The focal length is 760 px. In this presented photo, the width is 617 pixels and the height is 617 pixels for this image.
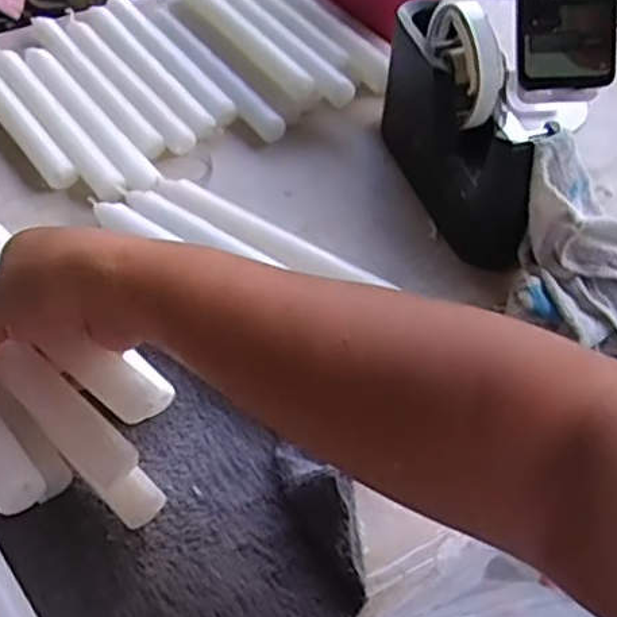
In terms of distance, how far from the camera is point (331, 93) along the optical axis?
23.74 inches

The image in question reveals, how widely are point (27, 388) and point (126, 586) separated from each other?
107mm

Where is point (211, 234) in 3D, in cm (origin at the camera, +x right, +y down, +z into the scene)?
(-6.3, -4.9, 50.3)

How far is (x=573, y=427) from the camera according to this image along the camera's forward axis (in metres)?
0.260

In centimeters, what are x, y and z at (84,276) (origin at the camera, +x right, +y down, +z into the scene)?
(-9.5, -1.4, 33.2)

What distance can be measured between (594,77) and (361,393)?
391 millimetres

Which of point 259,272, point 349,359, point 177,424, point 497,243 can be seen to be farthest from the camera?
point 497,243

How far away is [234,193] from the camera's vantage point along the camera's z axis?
1.870 ft

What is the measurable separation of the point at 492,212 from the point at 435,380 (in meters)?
0.242

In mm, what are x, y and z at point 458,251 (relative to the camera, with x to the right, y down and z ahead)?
(106, -40, 532)

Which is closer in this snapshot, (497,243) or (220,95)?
(497,243)

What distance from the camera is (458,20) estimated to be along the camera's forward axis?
47.8 cm

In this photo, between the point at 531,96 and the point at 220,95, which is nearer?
the point at 531,96

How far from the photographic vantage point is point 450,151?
518 mm

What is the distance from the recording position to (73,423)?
38.3cm

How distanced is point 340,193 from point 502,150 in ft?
0.487

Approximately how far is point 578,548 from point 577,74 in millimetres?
409

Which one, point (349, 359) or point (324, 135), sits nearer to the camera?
point (349, 359)

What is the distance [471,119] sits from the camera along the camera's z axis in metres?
0.502

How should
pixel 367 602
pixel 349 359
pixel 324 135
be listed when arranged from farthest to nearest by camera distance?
pixel 324 135 → pixel 367 602 → pixel 349 359

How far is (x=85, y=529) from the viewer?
38.7cm

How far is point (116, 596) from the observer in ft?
1.204

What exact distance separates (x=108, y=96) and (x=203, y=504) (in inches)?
13.82
